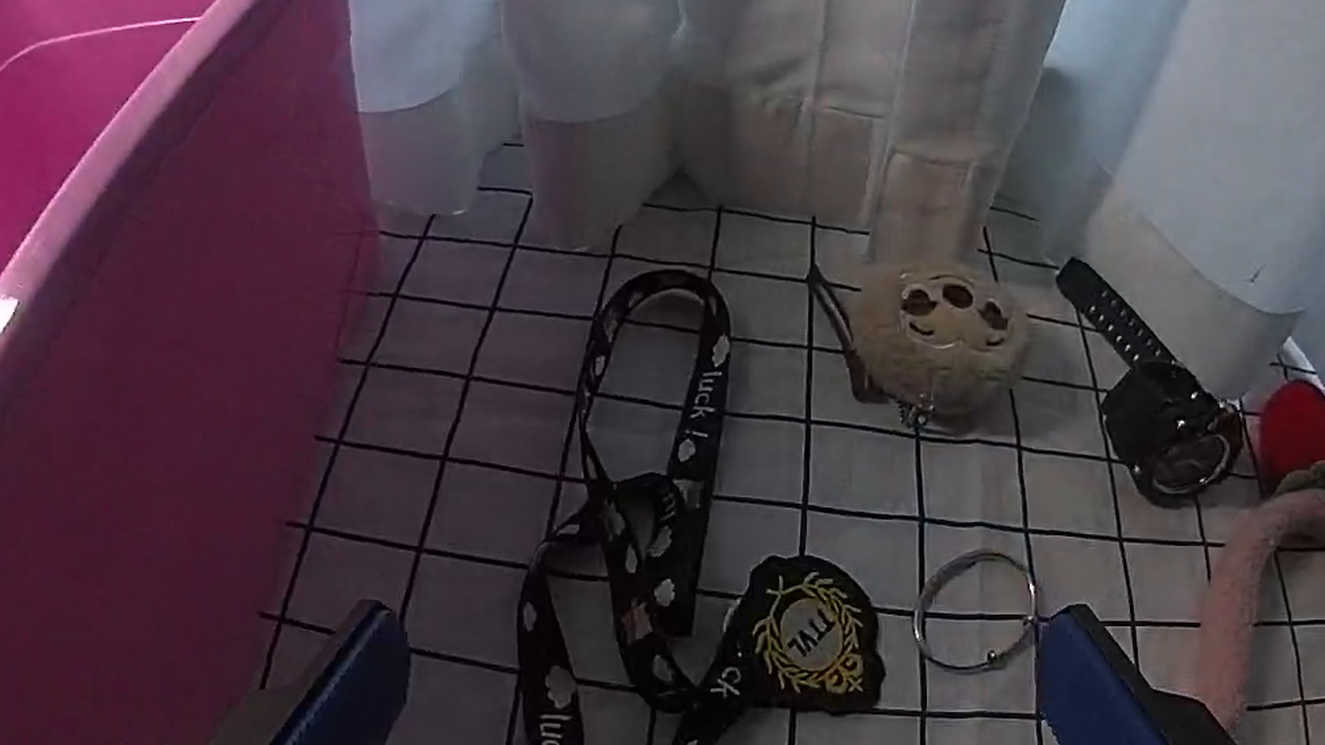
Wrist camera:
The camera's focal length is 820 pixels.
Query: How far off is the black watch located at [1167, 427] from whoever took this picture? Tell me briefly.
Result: The estimated depth of the black watch located at [1167, 427] from the camera is 11.6 inches.
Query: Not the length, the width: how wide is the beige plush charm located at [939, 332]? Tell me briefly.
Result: The estimated width of the beige plush charm located at [939, 332] is 2.8 inches.
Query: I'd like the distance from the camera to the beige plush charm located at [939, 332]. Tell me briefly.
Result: The beige plush charm located at [939, 332] is at a depth of 12.4 inches.
